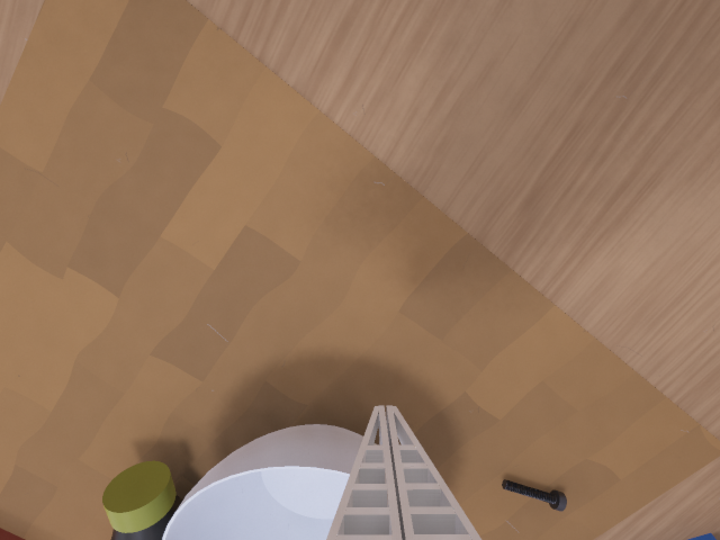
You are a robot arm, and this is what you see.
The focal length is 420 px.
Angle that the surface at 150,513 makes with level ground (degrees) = 45
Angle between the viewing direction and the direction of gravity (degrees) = 22
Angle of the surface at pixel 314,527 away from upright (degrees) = 42
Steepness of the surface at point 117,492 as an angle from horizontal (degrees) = 90
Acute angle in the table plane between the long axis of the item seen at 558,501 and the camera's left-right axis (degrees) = 19
